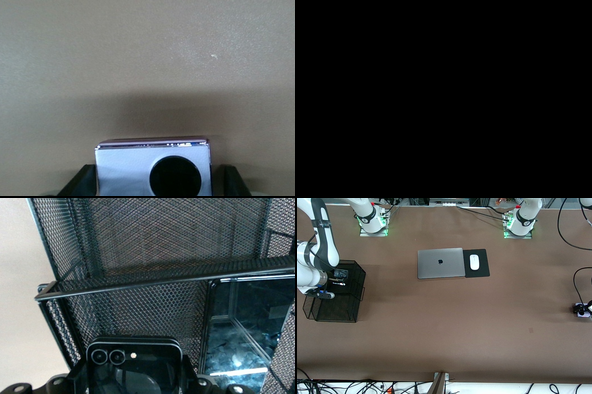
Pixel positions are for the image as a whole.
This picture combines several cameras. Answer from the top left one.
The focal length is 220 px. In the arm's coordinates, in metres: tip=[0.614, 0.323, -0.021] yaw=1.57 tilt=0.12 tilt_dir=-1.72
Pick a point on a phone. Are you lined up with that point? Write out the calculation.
Phone: at (124, 178)
Where the gripper would land: (160, 170)
Gap right in the image ≈ -0.018 m
Gap up in the image ≈ 0.007 m (measured in the arm's xy plane; from this camera angle, the point appears below the landing spot)
Image right, in the arm's axes = (cos(yaw), sin(yaw)) = (cos(1.57), sin(1.57)) = (0.001, 1.000)
Image up, in the arm's axes = (-sin(yaw), cos(yaw)) = (-1.000, 0.001)
Move = gap right · image right + gap up · image up = -0.018 · (0.001, 1.000) + 0.007 · (-1.000, 0.001) = (-0.007, -0.018) m
Target = tip + move = (0.614, 0.323) + (-0.007, -0.018) = (0.607, 0.305) m
Length of the move = √((-0.007)² + (-0.018)²) = 0.019 m
Lined up (within 0.02 m)? 0.019 < 0.02, so yes
